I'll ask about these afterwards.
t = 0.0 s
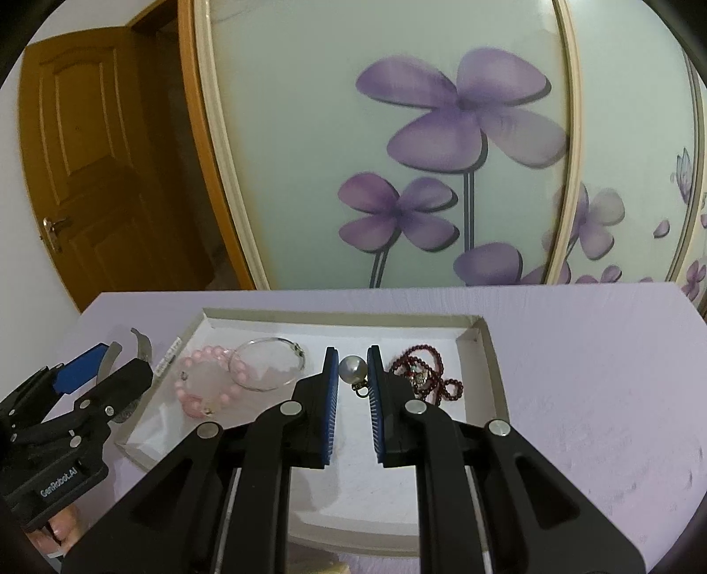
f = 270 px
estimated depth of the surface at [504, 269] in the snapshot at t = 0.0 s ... 636 mm
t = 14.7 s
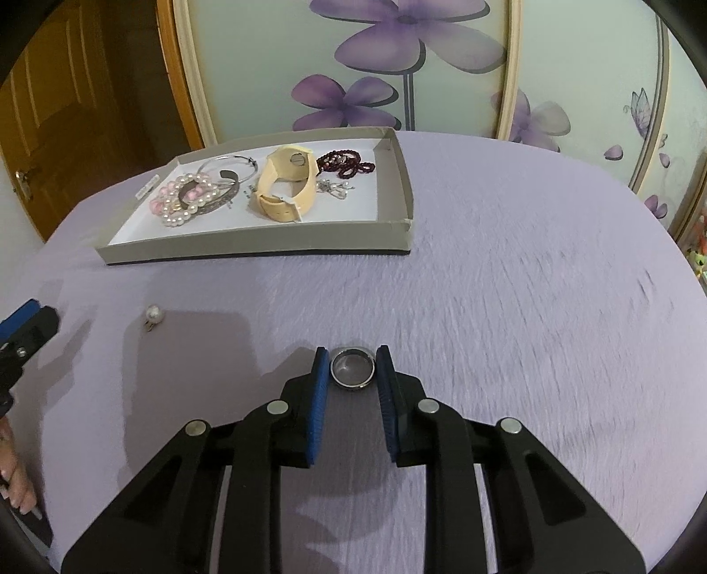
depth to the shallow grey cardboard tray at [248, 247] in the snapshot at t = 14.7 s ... 175 mm
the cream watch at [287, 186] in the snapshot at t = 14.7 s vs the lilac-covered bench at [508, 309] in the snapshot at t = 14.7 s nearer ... the lilac-covered bench
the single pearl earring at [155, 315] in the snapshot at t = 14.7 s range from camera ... 148 mm
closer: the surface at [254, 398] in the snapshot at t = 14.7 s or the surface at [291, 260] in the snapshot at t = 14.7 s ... the surface at [254, 398] in the snapshot at t = 14.7 s
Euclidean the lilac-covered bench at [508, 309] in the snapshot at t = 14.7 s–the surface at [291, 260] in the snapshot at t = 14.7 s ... 143 mm
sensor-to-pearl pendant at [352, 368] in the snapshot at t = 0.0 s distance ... 117 mm
